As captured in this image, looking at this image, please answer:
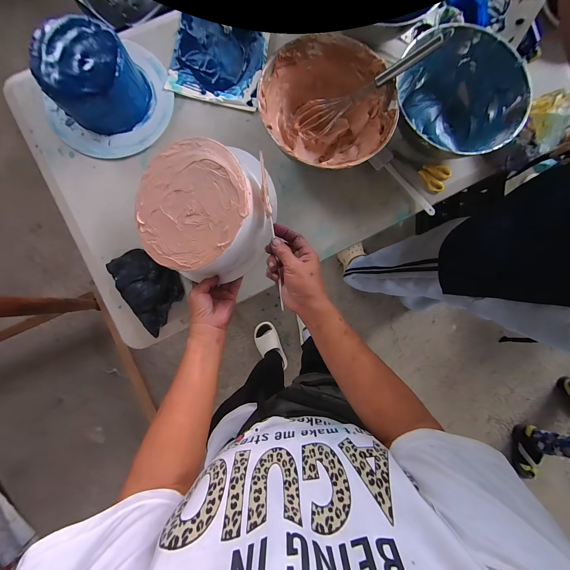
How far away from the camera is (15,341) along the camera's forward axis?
48.12 inches

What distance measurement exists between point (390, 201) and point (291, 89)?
29.6 centimetres

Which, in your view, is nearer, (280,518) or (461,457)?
(280,518)

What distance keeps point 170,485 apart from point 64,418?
1.365 m

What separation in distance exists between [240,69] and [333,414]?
701 mm

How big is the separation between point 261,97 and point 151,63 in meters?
0.273

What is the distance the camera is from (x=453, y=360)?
119.5 centimetres

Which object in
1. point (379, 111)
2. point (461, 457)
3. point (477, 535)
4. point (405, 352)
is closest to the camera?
point (477, 535)

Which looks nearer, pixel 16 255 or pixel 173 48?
pixel 173 48

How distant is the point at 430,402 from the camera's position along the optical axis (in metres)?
1.153

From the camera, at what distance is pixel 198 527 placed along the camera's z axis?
0.620 ft

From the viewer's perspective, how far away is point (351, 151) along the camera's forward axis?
1.601 ft

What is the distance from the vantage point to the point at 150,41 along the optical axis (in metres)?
0.498

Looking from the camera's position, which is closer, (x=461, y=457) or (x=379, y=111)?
(x=461, y=457)

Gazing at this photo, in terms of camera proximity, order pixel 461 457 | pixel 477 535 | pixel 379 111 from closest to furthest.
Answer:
1. pixel 477 535
2. pixel 461 457
3. pixel 379 111

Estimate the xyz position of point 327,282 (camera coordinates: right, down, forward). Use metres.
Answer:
(0.205, -0.012, 1.177)

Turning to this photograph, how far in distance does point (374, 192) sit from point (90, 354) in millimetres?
1525

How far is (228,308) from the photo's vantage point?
407mm

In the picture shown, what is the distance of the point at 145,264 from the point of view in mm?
464

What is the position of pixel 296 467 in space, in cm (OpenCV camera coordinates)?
(1.1, 18.5, 24.6)

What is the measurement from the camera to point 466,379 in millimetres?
1187

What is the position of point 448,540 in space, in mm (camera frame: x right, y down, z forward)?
(114, 178, 169)

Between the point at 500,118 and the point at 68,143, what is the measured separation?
0.852m
